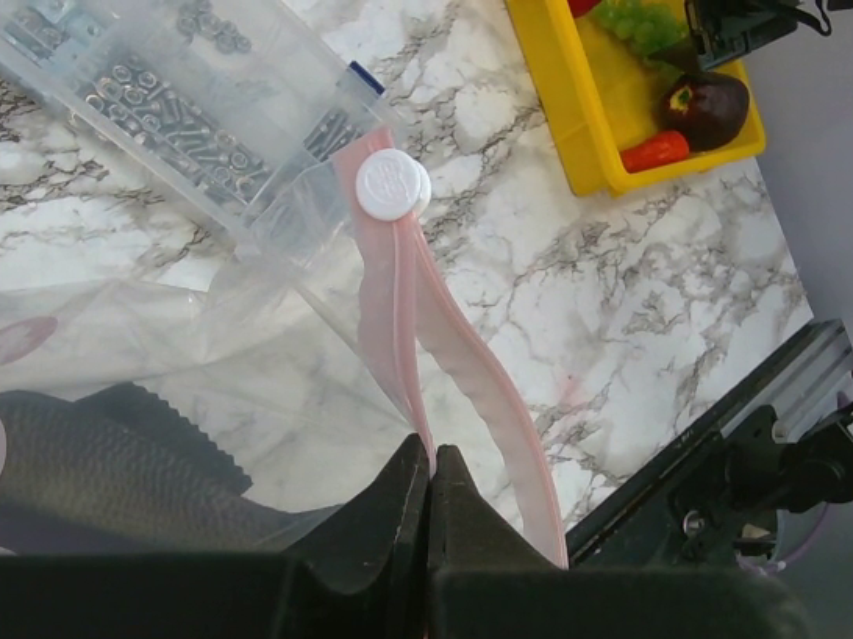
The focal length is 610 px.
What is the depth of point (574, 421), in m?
0.507
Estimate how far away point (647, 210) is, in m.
0.594
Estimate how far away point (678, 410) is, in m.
0.583
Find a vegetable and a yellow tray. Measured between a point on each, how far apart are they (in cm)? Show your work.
Vegetable: pixel (706, 105), depth ≈ 56.4 cm
Yellow tray: pixel (588, 74), depth ≈ 47.6 cm
Gap across the image ≈ 13.1 cm
Depth gap = 56.4 - 47.6 = 8.8 cm
Total distance = √(gap across the image² + depth gap²) = √(13.1² + 8.8²) = 15.8 cm
